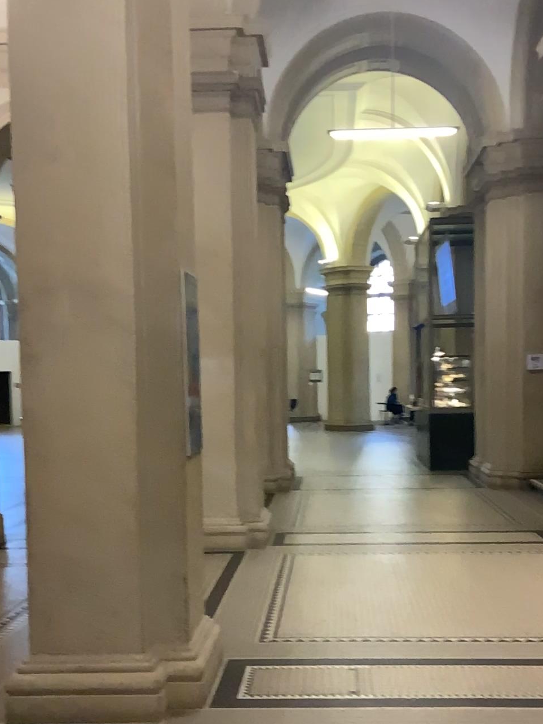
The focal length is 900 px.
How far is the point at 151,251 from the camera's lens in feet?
14.2

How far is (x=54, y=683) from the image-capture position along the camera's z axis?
13.2 ft

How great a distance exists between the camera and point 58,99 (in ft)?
13.7

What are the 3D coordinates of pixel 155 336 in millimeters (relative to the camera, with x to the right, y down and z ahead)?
(-546, -120, 4310)

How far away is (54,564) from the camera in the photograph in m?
4.15

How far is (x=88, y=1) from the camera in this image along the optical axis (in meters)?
4.23

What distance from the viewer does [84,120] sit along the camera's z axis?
4207mm

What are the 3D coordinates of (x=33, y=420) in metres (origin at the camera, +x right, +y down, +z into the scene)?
(-1.09, 0.27, 4.18)

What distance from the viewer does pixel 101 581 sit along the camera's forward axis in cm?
417

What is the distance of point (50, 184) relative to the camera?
4175 millimetres

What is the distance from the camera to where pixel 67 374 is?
4.15 meters

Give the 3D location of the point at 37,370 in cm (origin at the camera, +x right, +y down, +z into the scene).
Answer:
(-107, 4, 418)
